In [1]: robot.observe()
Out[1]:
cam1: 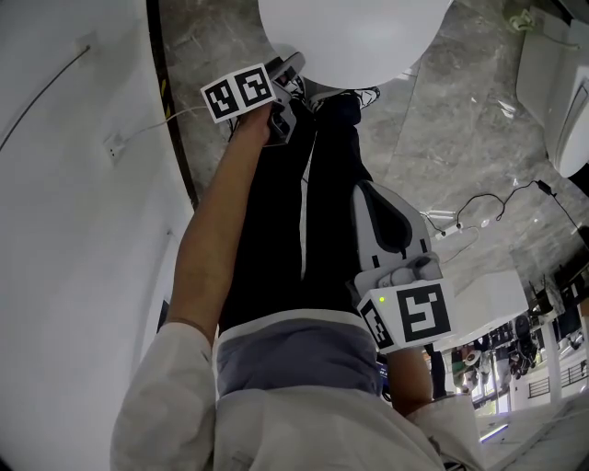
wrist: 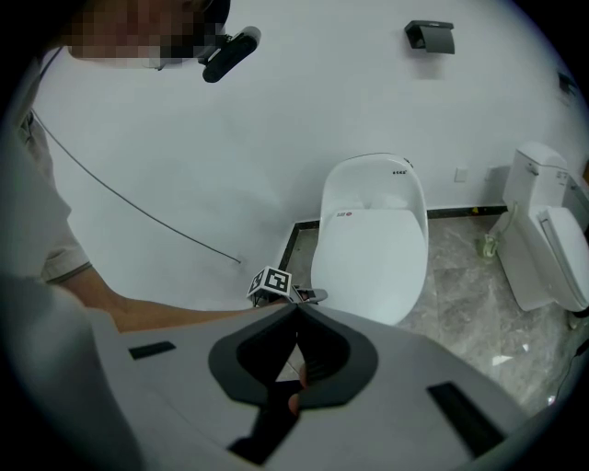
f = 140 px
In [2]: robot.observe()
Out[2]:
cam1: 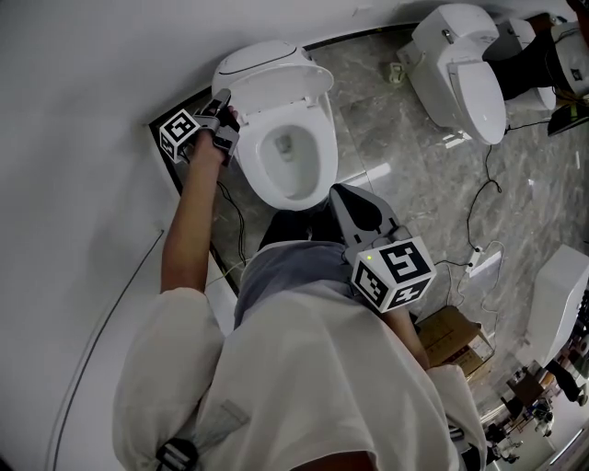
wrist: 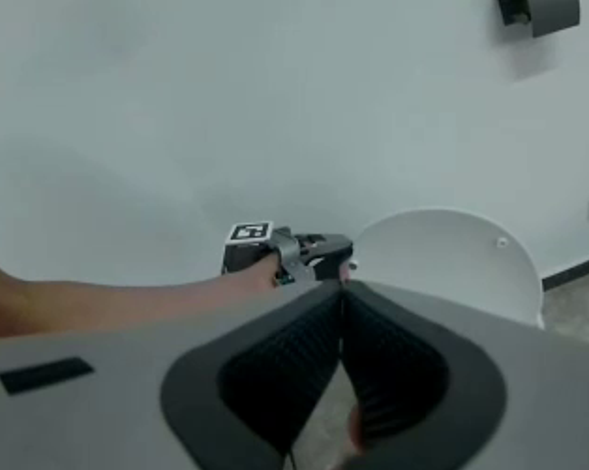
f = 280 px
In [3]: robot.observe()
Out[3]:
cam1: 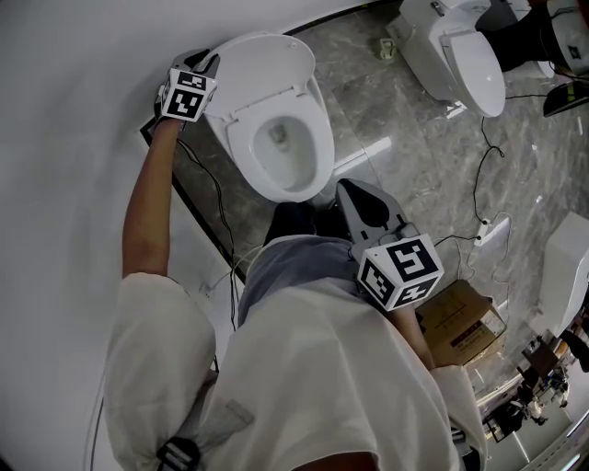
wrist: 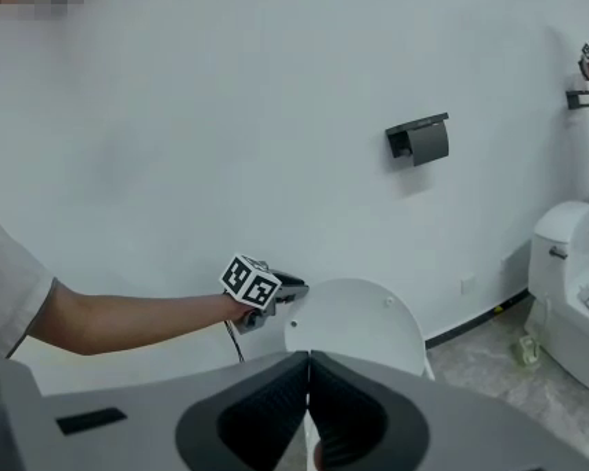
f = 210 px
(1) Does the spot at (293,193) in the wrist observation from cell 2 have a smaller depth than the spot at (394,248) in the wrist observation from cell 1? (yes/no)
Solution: no
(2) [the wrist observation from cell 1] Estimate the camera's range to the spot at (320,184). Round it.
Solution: about 0.87 metres
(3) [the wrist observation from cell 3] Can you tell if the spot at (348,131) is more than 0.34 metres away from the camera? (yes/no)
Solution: yes
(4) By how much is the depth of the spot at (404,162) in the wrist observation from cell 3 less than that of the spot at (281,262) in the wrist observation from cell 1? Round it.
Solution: 0.42 metres
